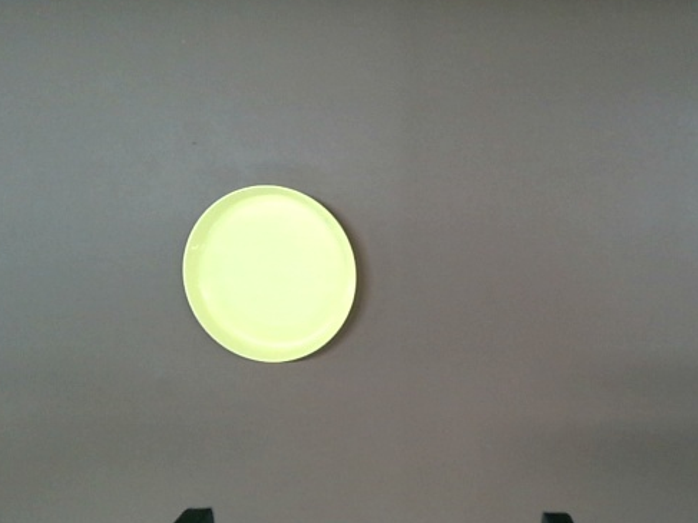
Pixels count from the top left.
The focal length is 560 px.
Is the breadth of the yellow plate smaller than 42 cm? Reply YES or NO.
YES.
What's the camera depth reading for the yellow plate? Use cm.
59.4 cm, roughly.
